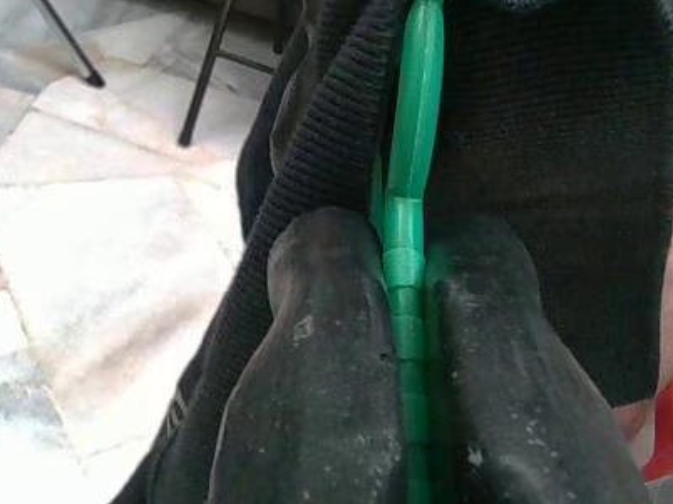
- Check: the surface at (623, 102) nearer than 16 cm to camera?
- Yes.
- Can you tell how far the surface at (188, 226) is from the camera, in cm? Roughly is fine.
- Around 112 cm.
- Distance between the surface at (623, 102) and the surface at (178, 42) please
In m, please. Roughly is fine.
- Around 1.51 m.
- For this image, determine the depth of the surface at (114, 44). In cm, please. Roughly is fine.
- Around 144 cm.
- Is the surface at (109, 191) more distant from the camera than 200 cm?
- No.
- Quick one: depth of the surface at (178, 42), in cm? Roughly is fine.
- Around 149 cm.
